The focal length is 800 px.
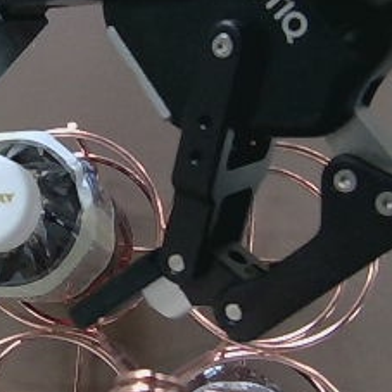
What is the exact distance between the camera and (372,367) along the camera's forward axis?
46.5 cm

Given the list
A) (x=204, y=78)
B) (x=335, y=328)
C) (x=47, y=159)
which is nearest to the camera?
(x=204, y=78)

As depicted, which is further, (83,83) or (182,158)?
(83,83)

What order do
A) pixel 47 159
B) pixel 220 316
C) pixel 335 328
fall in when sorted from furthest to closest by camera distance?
pixel 335 328
pixel 47 159
pixel 220 316

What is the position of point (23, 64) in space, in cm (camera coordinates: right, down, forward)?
(-10.2, -7.8, 46.7)

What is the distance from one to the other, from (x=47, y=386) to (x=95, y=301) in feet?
0.779

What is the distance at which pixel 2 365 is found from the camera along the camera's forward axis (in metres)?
0.447

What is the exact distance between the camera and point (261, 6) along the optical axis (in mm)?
181

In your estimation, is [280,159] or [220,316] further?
[280,159]

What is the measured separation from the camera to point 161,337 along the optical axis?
45.6cm

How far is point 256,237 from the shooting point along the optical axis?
46.8 centimetres

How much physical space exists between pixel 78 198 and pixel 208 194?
11.0 centimetres

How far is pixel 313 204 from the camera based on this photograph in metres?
0.472

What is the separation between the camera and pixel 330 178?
0.189 m

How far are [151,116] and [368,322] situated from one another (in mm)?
167

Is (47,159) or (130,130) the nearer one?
(47,159)

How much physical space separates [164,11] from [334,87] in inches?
1.70

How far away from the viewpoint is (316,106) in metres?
0.184

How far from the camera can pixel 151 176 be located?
46.7 cm

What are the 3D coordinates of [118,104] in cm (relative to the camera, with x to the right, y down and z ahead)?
(-4.5, -5.4, 46.9)

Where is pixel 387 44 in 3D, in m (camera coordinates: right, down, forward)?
(0.040, -0.032, 0.177)

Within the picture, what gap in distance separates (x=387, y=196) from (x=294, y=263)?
1.10 inches

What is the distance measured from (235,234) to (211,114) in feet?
0.119
